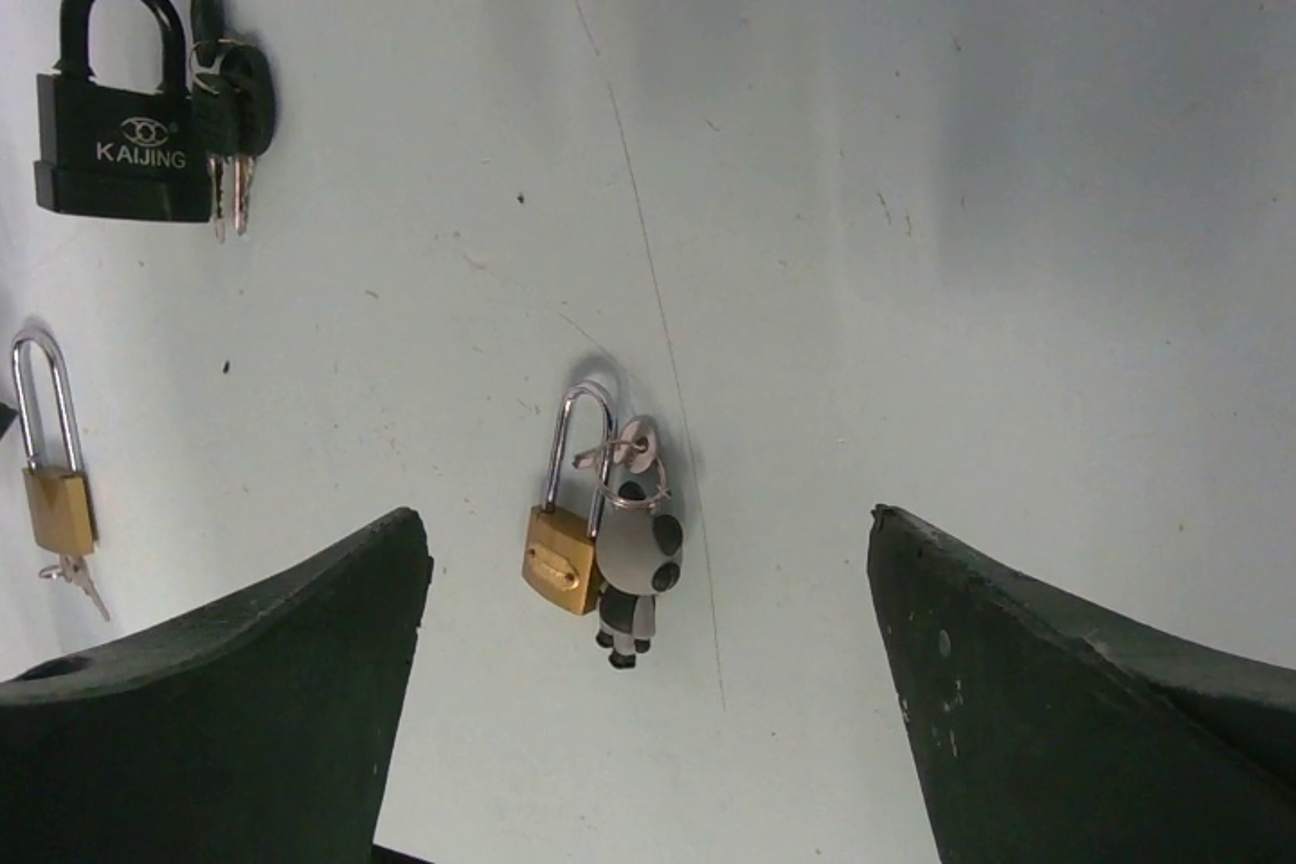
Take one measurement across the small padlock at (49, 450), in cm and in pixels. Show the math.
True span: about 13.5 cm
Edges: (27, 329), (70, 561)
Span in pixels = sqrt((70 - 27)^2 + (561 - 329)^2) = 236 px
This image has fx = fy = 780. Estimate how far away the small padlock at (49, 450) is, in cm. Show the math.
Depth = focal length * true span / span in pixels = 780 * 13.5 / 236 = 44.6 cm
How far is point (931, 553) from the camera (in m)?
0.117
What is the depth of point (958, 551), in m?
0.115
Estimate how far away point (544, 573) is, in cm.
25.1
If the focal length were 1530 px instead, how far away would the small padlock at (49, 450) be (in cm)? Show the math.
Depth = focal length * true span / span in pixels = 1530 * 13.5 / 236 = 87.5 cm
